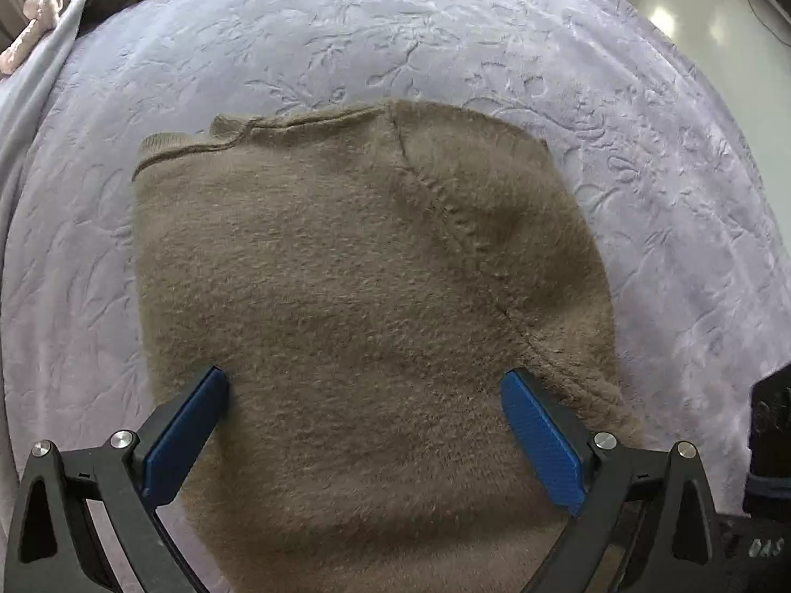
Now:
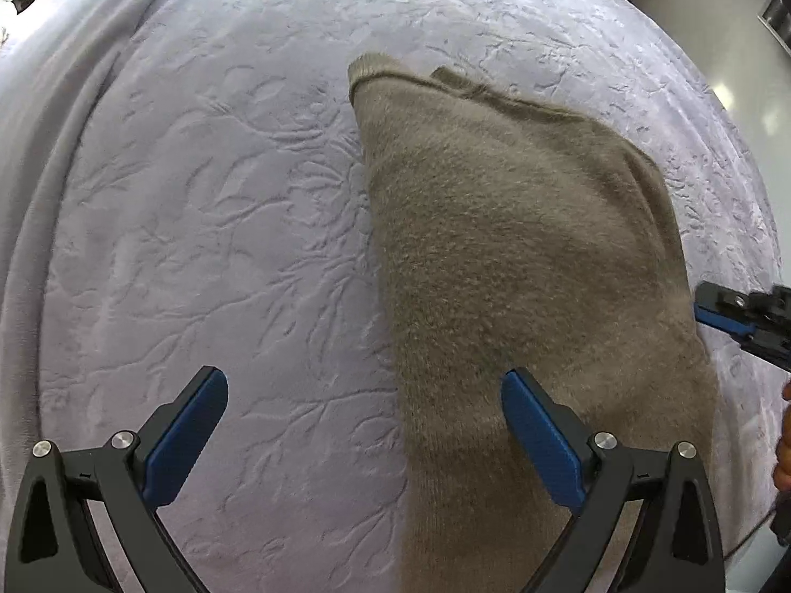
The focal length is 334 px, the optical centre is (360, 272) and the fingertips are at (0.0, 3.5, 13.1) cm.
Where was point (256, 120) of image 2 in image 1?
[103, 221]
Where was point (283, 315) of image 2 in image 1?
[131, 400]
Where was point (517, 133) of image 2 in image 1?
[285, 166]
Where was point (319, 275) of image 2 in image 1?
[147, 362]
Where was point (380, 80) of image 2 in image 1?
[145, 168]
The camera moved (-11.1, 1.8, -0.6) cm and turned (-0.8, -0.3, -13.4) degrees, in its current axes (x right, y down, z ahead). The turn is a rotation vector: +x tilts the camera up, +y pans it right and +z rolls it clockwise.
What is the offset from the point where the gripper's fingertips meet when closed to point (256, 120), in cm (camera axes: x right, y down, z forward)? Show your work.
Same point in image 1: (103, 221)
Lens distortion: too large to triangulate
Depth ≈ 20.3 cm
Right of the camera ≈ -7.1 cm
Down from the camera ≈ -10.4 cm
From the fingertips = (right, down, depth) - fingertips = (-7.1, -10.4, 20.3) - (0.0, 3.5, 13.1) = (-7.1, -13.9, 7.2) cm
Between the fingers? no
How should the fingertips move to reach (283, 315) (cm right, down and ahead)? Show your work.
Same point in image 1: (131, 400)
Lens distortion: too large to triangulate
Depth ≈ 16.6 cm
Right of the camera = (x - centre x) × depth / focal length = (283 - 360) × 16.6 / 334 = -3.8 cm
Down from the camera = (y - centre y) × depth / focal length = (315 - 272) × 16.6 / 334 = 2.1 cm
From the fingertips = (right, down, depth) - fingertips = (-3.8, 2.1, 16.6) - (0.0, 3.5, 13.1) = (-3.8, -1.4, 3.5) cm
Between the fingers? no
